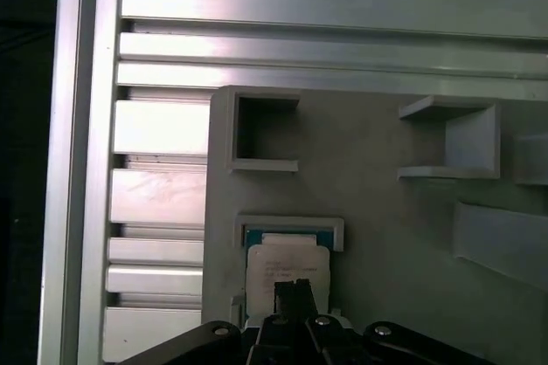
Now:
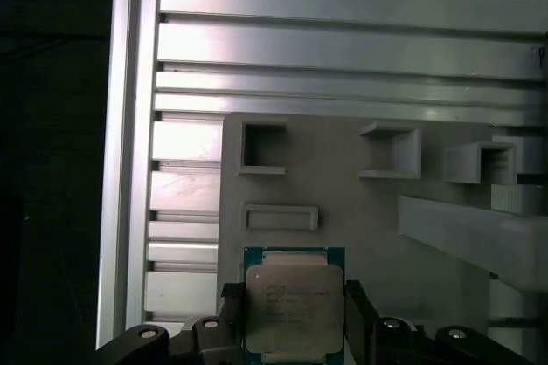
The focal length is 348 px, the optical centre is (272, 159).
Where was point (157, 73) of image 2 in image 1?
[122, 35]
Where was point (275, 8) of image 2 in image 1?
out of view
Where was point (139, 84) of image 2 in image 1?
[96, 48]
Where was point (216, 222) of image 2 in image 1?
[201, 239]
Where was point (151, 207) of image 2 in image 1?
[112, 218]
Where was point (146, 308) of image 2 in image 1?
[105, 358]
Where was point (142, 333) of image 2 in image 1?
on the gripper
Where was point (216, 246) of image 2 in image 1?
[200, 273]
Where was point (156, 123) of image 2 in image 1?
[119, 103]
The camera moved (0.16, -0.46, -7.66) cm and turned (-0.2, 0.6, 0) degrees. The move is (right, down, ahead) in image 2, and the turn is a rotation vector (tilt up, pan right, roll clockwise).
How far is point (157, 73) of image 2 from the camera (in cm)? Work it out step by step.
Match in image 1: (122, 35)
Lens distortion: small
With the camera's turn undone = (122, 35) rotated by (0.2, -0.6, 0) degrees = (117, 33)
Shift in x = 117 - 157 = -40 px
Pixels from centre = 117 - 272 = -155 px
Depth = (focal length * move right - pixels from centre * move ahead) / shift = (348 * 0.16 - (-155) * (-7.66)) / (-40) = (55.68 - 1187.3) / (-40) = -1131.62 / (-40) = 28.3 cm
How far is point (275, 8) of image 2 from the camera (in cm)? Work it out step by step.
Match in image 1: out of view, so can't triangulate
Depth: about 28.2 cm
